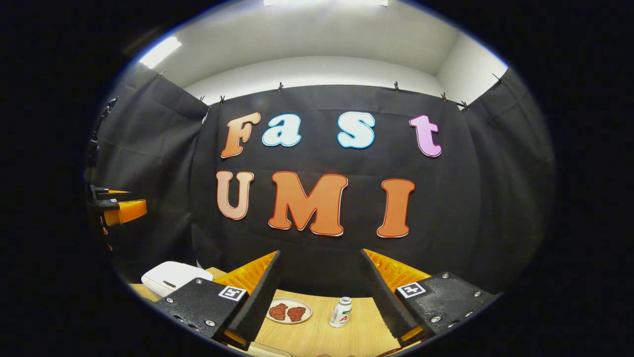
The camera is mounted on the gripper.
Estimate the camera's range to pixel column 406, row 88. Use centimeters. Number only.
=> 94.9
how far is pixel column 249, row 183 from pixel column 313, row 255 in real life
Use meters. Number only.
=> 0.508
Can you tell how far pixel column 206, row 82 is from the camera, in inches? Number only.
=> 44.8
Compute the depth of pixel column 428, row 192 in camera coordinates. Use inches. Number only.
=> 24.1
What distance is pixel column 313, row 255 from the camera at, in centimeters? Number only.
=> 65.6
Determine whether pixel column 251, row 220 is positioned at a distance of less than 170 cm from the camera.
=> yes
